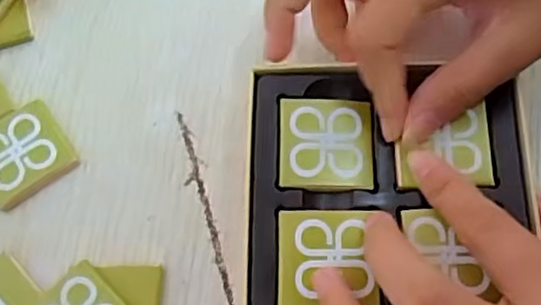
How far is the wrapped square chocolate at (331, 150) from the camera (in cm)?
22.9
